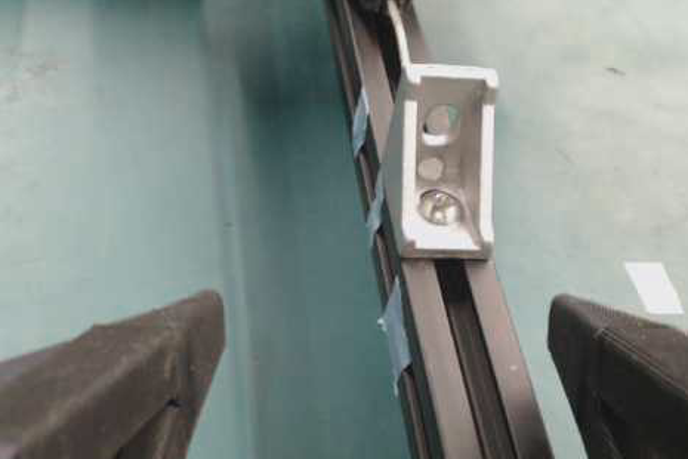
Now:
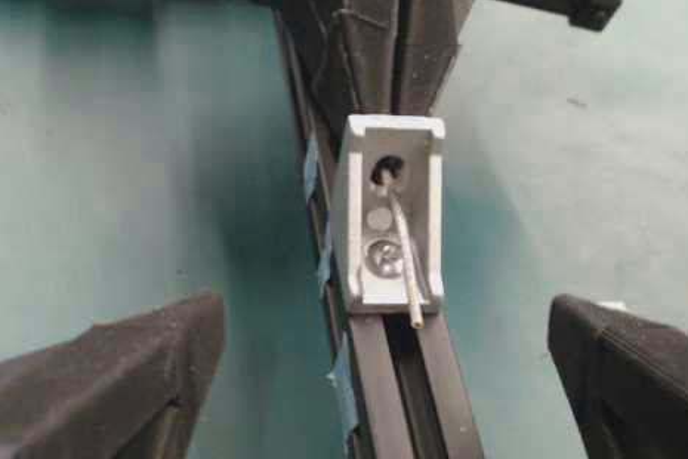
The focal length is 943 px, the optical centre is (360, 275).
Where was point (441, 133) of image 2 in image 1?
[494, 83]
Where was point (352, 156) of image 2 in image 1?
[408, 104]
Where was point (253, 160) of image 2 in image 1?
[298, 119]
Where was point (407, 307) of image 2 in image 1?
[458, 252]
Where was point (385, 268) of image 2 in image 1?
[436, 216]
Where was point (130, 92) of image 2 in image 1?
[178, 51]
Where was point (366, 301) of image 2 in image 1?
[418, 246]
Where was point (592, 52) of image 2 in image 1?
[629, 21]
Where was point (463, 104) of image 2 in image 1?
[503, 69]
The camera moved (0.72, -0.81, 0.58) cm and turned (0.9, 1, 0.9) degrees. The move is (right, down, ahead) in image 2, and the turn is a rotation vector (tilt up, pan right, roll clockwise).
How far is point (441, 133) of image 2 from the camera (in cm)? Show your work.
In image 1: (494, 83)
Lens distortion: small
Corrected for the turn = (494, 83) rotated by (-0.9, -1, -0.9) degrees = (474, 97)
Parallax in y = 97 - 133 = -36 px
Pixels from centre = 97 - 275 = -178 px
Depth = (focal length * move down - pixels from centre * move ahead) / parallax = (943 * (-0.81) - (-178) * 0.58) / (-36) = (-763.83 - (-103.24)) / (-36) = -660.59 / (-36) = 18.3 cm
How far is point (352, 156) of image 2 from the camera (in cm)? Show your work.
In image 1: (408, 104)
Lens distortion: small
Corrected for the turn = (408, 104) rotated by (-0.9, -1, -0.9) degrees = (389, 119)
Parallax in x = 389 - 352 = 37 px
Pixels from centre = 389 - 360 = 29 px
Depth = (focal length * move right - pixels from centre * move ahead) / parallax = (943 * 0.72 - 29 * 0.58) / 37 = (678.96 - 16.82) / 37 = 662.14 / 37 = 17.9 cm
